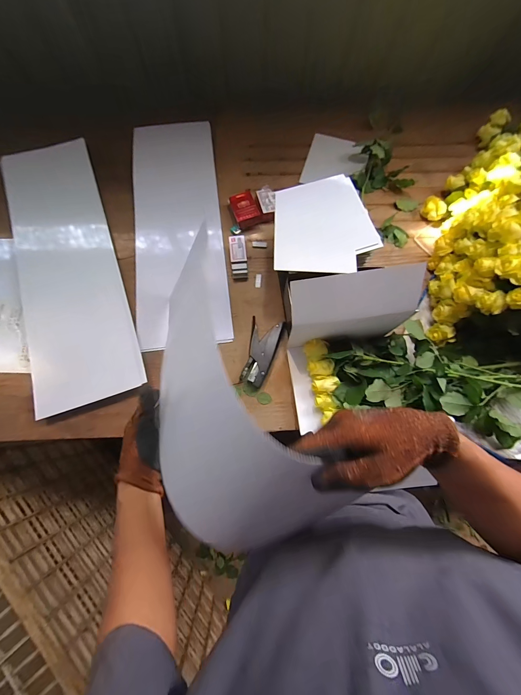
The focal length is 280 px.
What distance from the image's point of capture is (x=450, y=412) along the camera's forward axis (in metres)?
0.488

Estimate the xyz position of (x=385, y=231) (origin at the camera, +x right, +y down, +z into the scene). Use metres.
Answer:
(0.313, -0.291, 0.713)

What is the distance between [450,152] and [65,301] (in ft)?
3.912

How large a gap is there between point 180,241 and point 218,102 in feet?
1.666

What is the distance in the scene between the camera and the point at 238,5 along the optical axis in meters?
0.710

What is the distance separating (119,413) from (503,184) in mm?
919

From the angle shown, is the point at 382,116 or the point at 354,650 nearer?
the point at 354,650

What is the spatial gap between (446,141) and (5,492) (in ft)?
5.365

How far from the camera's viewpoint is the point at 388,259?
70.8 cm

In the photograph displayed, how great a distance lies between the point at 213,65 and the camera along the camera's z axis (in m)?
0.791

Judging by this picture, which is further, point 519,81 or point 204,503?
point 519,81

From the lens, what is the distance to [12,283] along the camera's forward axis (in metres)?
0.663

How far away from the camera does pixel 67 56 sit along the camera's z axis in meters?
0.828

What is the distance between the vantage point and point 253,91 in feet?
2.836

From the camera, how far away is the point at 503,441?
1.945 ft

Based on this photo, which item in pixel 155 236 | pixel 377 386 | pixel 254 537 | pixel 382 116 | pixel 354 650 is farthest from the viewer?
pixel 382 116

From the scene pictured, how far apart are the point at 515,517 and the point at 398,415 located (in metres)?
0.152

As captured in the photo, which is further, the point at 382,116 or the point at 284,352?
the point at 382,116

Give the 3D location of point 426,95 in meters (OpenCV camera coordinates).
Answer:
(0.506, -0.768, 0.865)

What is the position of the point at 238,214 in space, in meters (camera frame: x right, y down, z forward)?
(-0.052, -0.322, 0.687)

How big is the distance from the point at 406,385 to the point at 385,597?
38.3 cm

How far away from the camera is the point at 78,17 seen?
71.3cm

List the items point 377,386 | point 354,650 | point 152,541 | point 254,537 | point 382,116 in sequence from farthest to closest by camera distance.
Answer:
point 382,116 → point 377,386 → point 254,537 → point 152,541 → point 354,650
